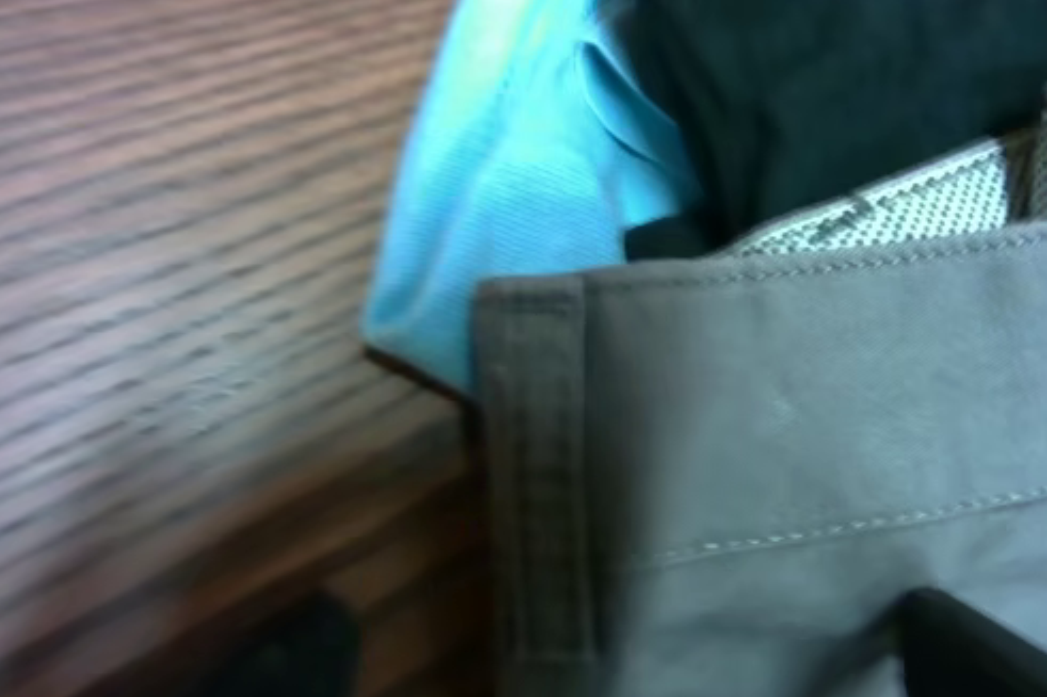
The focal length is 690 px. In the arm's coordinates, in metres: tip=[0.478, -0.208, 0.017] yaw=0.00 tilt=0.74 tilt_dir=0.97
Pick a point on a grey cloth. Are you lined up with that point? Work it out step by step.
Grey cloth: at (988, 416)
Going straight down, the gripper lands at: (623, 626)
Offset right in the image ≈ 0.039 m
Offset up in the image ≈ 0.028 m
Image right, in the arm's axes = (cos(yaw), sin(yaw)) = (cos(0.00), sin(0.00)) = (1.000, 0.000)
Image up, in the arm's axes = (-sin(yaw), cos(yaw)) = (0.000, 1.000)
Move = offset right × image right + offset up × image up = 0.039 × (1.000, 0.000) + 0.028 × (0.000, 1.000) = (0.039, 0.028) m
Target = tip + move = (0.478, -0.208) + (0.039, 0.028) = (0.517, -0.180) m
Distance to move = √(0.039² + 0.028²) = 0.048 m
Lined up (within 0.02 m)? 0.048 ≥ 0.02, so no
